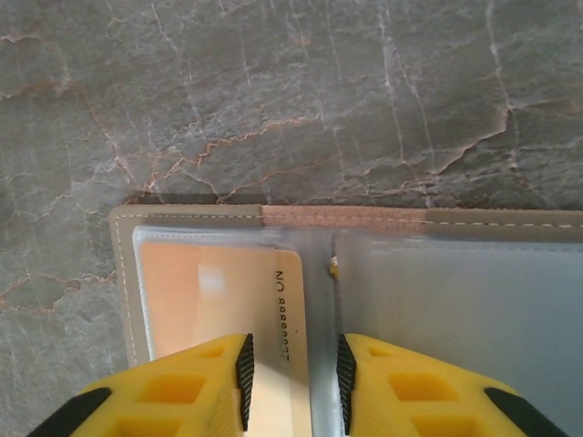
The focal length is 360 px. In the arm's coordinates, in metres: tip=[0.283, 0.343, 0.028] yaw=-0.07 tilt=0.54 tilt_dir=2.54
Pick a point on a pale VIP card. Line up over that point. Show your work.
Pale VIP card: pixel (205, 293)
Spot straight below the gripper: (296, 349)
Error right in the image ≈ -0.028 m
Error up in the image ≈ 0.012 m
Image right, in the arm's axes = (cos(yaw), sin(yaw)) = (cos(-0.07), sin(-0.07)) = (0.998, -0.070)
Image up, in the arm's axes = (-sin(yaw), cos(yaw)) = (0.070, 0.998)
Move = error right * image right + error up * image up = -0.028 * (0.998, -0.070) + 0.012 * (0.070, 0.998) = (-0.027, 0.014) m
Goal = tip + move = (0.283, 0.343) + (-0.027, 0.014) = (0.256, 0.357) m
Length of the move = sqrt((-0.027)^2 + 0.014^2) = 0.030 m
Already lined up (within 0.02 m)? 0.030 >= 0.02, so no
